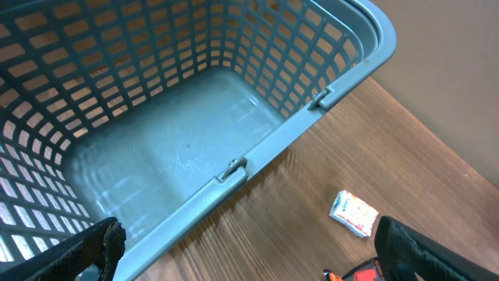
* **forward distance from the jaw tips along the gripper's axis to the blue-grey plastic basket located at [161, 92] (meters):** 0.394
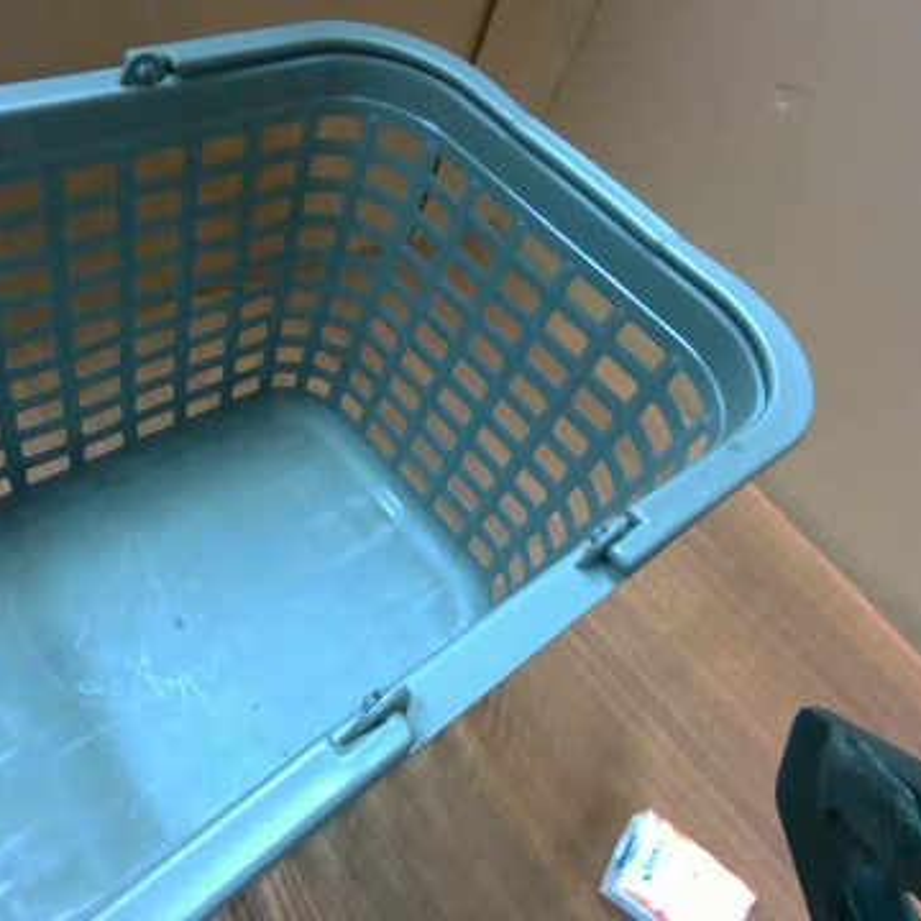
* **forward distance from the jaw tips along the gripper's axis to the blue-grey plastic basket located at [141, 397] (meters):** 0.396
